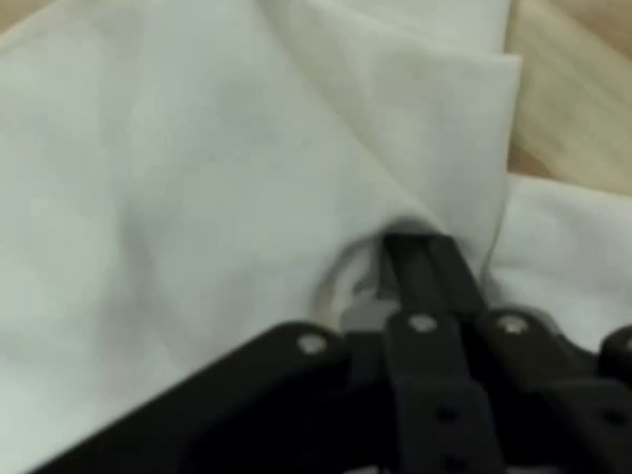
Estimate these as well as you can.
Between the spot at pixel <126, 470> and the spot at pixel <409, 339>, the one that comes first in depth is the spot at pixel <126, 470>.
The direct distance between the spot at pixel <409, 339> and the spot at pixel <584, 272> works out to 6.1 cm.
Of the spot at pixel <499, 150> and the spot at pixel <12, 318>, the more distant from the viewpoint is the spot at pixel <12, 318>.
